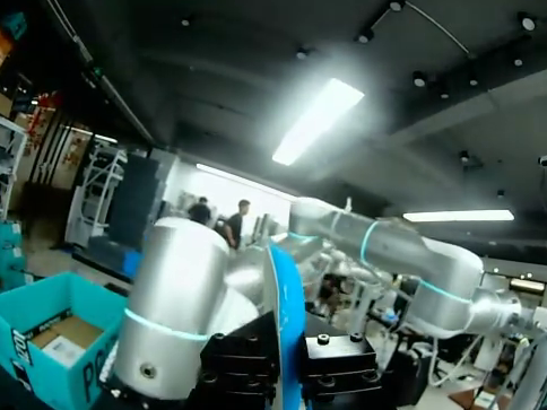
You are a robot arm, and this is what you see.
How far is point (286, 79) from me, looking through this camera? 2469 mm
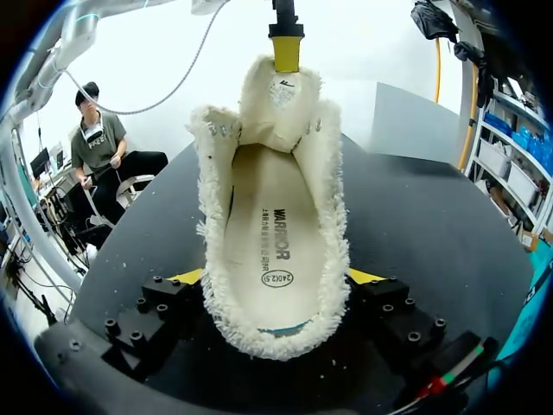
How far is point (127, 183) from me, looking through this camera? 1095 mm
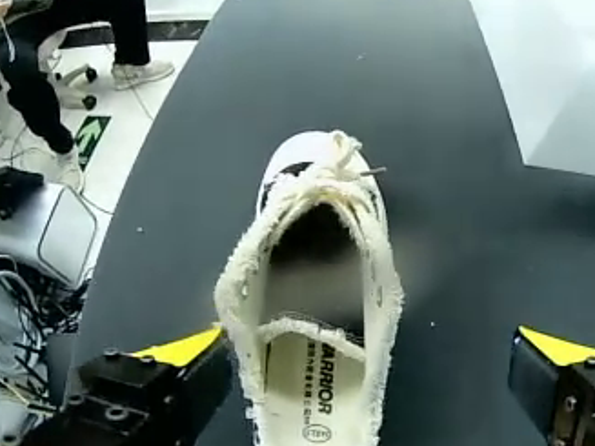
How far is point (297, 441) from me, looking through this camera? 211 mm
